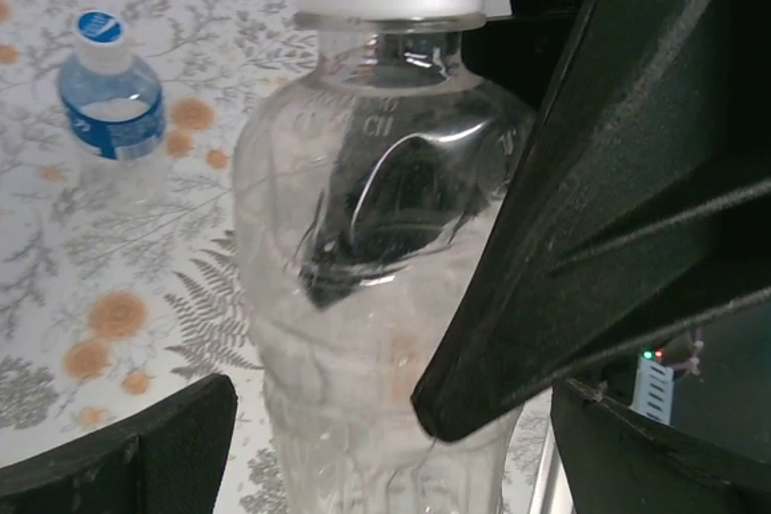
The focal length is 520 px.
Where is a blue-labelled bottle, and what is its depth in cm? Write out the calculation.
Location: (109, 93)
Edges: (67, 114), (163, 100)
Span in pixels = sqrt((163 - 67)**2 + (114 - 100)**2) = 97 px
Actual span ~ 6.1 cm
Distance from the camera = focal length * actual span / span in pixels = 520 * 6.1 / 97 = 32.7 cm
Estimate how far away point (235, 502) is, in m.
0.38
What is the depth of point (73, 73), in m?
0.33
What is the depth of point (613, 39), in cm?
7.4
